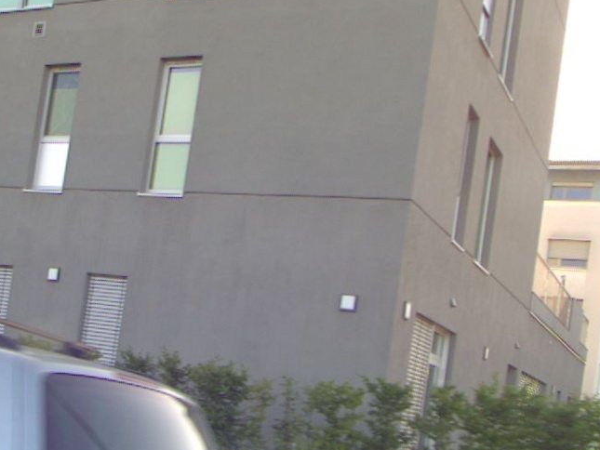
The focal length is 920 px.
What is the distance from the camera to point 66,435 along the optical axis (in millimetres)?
2783

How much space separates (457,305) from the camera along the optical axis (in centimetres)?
1799

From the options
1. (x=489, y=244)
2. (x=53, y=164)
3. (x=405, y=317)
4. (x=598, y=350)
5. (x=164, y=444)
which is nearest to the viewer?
(x=164, y=444)

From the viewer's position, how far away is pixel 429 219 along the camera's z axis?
52.0 ft

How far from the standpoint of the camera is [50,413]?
2803mm

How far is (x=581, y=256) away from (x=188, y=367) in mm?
36912

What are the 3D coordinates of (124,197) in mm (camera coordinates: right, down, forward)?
(-3244, -500, 16812)

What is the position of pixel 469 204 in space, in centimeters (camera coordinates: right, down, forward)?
(311, -32, 1828)

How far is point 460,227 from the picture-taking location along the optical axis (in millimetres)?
18200

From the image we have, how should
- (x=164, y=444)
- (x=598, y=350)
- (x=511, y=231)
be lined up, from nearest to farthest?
(x=164, y=444) → (x=511, y=231) → (x=598, y=350)

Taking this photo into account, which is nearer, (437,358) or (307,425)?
(307,425)

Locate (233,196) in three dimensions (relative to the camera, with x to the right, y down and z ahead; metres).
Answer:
(-1.18, -0.46, 16.00)

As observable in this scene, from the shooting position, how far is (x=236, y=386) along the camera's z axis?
12278 millimetres

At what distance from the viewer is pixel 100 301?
656 inches

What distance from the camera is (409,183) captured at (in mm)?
14866

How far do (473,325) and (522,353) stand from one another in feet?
19.2

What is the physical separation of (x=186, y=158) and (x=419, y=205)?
167 inches

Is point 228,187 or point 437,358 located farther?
point 437,358

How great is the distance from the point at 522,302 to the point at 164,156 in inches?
436

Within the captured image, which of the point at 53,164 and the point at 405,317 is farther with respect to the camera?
the point at 53,164

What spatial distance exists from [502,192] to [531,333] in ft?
20.5

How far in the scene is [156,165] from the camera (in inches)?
673

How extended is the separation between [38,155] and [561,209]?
33845 mm
